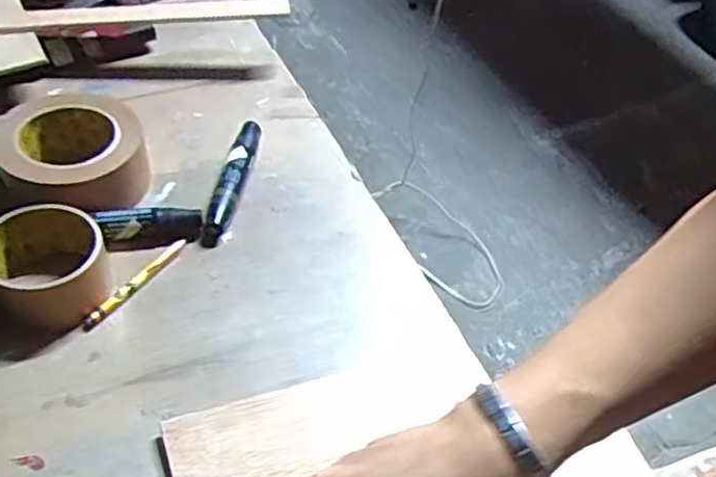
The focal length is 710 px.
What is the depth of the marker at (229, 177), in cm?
62.6
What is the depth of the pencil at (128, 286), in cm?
55.2
